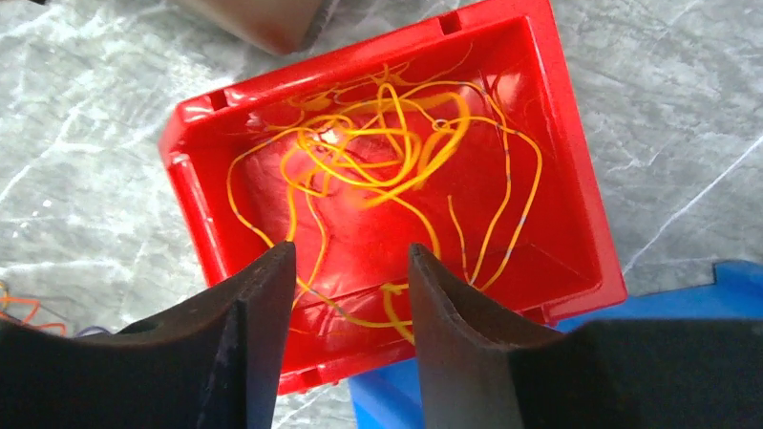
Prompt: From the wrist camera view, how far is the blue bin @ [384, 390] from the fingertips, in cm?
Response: 6.1 centimetres

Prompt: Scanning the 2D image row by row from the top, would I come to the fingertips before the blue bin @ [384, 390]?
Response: yes

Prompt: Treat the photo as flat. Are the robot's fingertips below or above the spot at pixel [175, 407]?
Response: above

